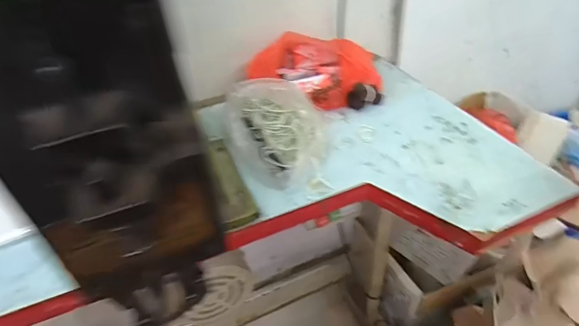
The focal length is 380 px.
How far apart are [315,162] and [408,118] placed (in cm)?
20.1

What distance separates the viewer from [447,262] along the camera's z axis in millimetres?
970

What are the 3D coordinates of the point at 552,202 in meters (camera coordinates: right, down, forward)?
(0.339, 0.051, 0.492)

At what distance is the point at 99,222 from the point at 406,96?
0.647 m

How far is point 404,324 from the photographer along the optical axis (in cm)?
102.9

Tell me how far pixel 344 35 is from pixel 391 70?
4.78 inches

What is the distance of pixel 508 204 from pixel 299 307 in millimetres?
781

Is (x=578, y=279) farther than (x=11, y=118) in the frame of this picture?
Yes

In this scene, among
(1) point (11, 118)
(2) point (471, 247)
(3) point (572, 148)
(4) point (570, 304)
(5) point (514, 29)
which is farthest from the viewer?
(5) point (514, 29)

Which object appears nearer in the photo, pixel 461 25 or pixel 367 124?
pixel 367 124

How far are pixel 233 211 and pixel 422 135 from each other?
0.331 metres

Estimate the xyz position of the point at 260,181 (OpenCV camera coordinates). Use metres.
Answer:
(-0.041, 0.026, 0.551)

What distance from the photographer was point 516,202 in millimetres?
504

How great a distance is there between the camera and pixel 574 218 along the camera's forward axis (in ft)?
3.769

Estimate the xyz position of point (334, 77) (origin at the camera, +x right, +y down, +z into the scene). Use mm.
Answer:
(84, -160, 713)

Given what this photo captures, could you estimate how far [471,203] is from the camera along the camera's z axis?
0.504 meters

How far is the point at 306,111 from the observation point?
59.3cm

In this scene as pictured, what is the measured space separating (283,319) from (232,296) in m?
0.568

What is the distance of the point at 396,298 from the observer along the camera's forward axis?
3.396ft

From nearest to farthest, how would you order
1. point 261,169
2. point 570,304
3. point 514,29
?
1. point 261,169
2. point 570,304
3. point 514,29

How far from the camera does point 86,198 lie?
13.5 centimetres

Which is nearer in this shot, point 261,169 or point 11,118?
point 11,118

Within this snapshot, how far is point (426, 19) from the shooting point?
1.530 meters
